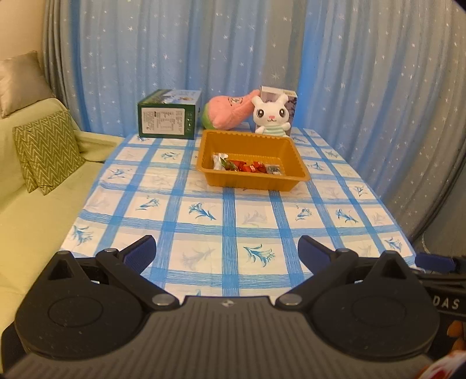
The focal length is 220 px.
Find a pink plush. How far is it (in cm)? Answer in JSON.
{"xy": [224, 112], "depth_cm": 74.9}
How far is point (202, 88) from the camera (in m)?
1.01
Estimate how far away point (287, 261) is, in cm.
37.6
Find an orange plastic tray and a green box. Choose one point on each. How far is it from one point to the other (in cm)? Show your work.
Orange plastic tray: at (248, 147), depth ≈ 66.3 cm
Green box: at (169, 113), depth ≈ 68.7 cm
Difference across the image ≈ 28.9 cm
Depth difference = 68.7 - 66.3 = 2.4 cm
Straight-line distance = √(difference across the image² + depth difference²) = √(28.9² + 2.4²) = 29.0 cm
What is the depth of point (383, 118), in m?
0.85
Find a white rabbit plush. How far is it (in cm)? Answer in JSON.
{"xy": [271, 116], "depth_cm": 69.3}
